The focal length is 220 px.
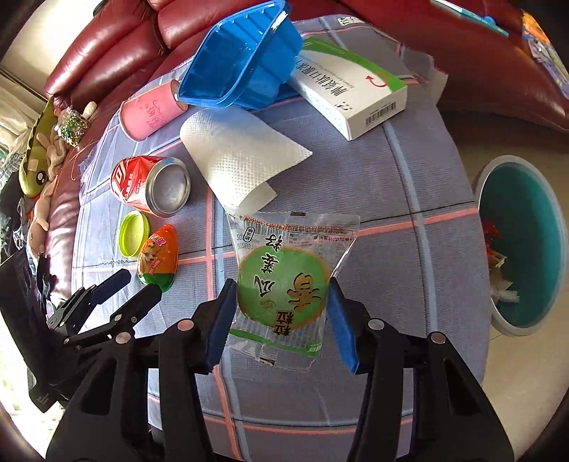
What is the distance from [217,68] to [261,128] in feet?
0.429

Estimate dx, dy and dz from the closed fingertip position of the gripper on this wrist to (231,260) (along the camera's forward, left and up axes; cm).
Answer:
(4.8, 4.2, 1.1)

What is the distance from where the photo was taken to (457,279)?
0.120 meters

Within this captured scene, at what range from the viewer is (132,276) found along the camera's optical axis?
21.1cm

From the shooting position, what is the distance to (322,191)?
16.8cm

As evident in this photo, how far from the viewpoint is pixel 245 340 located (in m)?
0.123

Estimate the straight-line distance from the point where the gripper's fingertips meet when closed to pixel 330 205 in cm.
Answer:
7.5

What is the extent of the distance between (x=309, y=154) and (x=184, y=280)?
0.158 m

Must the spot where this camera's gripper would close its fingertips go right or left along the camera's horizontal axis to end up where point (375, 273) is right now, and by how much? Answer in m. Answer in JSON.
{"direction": "right", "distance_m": 0.065}

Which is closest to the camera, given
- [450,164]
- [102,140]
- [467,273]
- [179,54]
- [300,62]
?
[467,273]

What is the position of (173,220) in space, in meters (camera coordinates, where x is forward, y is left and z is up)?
(0.208, 0.112, 0.010)

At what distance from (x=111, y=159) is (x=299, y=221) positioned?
0.398 meters

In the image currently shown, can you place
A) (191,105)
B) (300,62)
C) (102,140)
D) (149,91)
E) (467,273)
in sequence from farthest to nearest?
1. (102,140)
2. (191,105)
3. (149,91)
4. (300,62)
5. (467,273)

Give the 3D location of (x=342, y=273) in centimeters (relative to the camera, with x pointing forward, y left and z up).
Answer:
(14.9, -4.4, -3.1)

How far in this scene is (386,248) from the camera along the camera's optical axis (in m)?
0.144

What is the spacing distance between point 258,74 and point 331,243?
14.6 cm

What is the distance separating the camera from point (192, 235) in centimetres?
19.6

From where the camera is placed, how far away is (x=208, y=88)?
0.738 ft

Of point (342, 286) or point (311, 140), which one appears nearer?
point (342, 286)

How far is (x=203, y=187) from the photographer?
0.677 ft

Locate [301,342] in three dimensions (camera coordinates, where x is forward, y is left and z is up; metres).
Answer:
(0.114, -0.012, -0.065)

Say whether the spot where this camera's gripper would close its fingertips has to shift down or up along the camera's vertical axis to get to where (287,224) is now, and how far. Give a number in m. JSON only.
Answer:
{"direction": "up", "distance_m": 0.039}

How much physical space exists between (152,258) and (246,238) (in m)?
0.121

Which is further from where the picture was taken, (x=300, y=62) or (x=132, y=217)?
(x=132, y=217)

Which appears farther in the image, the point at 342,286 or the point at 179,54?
the point at 179,54

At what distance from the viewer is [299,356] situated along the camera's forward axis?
0.396ft

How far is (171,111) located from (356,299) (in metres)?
0.298
